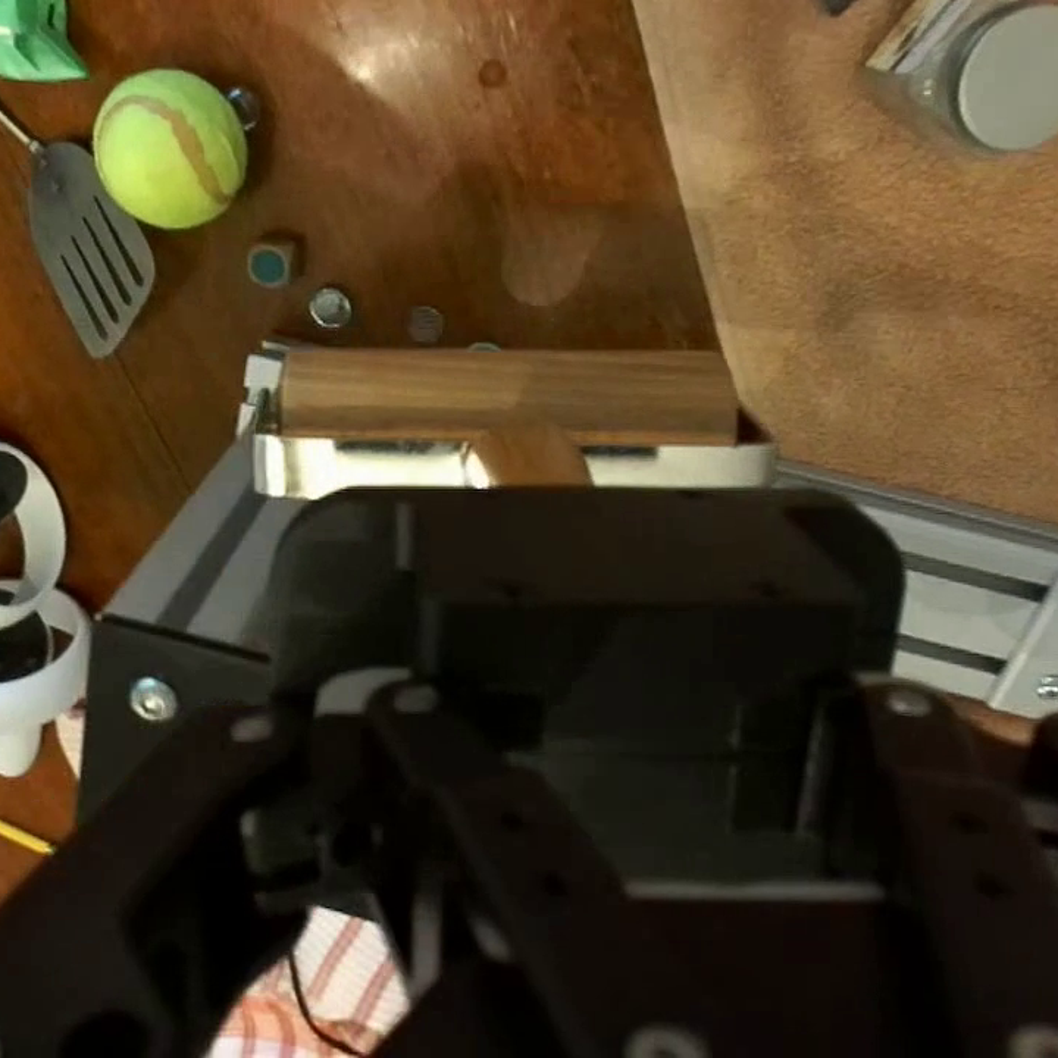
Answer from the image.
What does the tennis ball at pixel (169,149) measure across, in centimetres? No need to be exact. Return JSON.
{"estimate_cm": 6}
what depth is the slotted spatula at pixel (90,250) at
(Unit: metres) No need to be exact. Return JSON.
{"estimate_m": 0.50}
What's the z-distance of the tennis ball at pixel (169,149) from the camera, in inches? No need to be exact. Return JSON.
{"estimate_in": 17}
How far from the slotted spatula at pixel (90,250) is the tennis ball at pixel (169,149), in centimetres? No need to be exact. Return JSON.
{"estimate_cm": 8}
